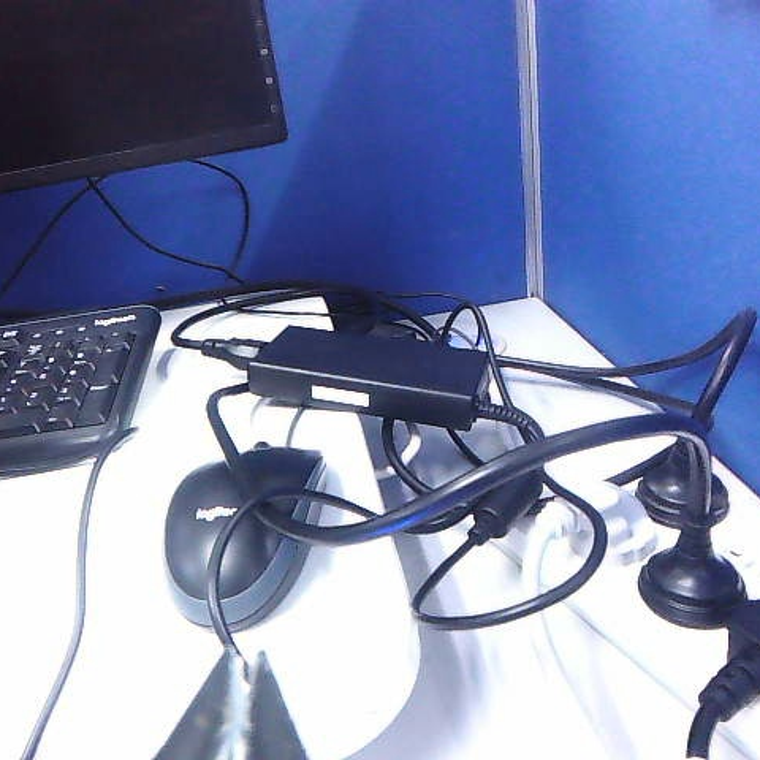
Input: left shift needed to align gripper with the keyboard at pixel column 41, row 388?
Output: yes
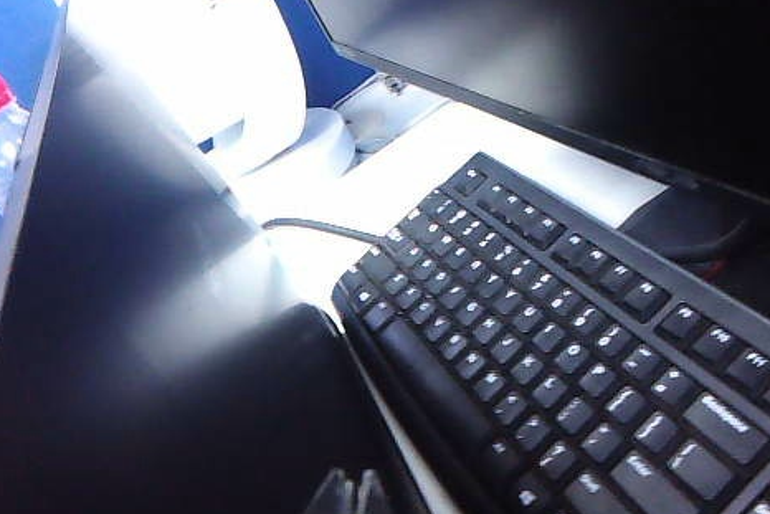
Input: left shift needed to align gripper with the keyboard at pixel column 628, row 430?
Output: no
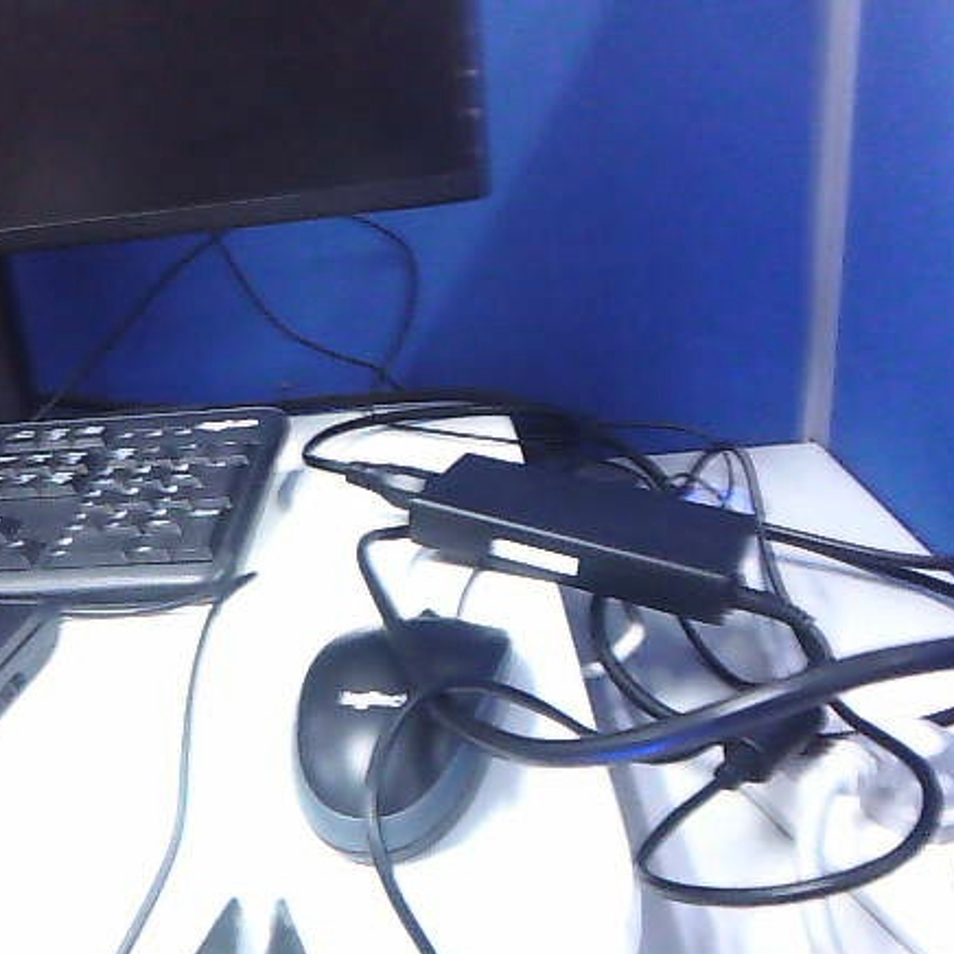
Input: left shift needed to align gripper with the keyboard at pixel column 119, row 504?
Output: yes
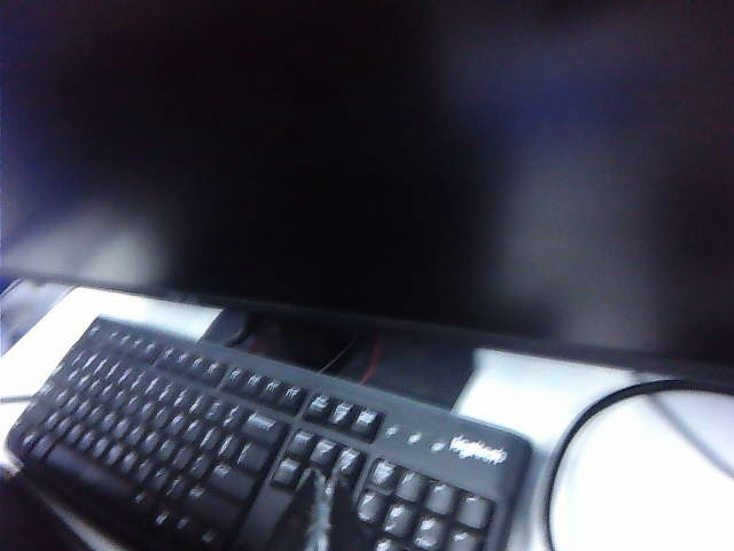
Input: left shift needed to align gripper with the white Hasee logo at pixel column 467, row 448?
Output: no
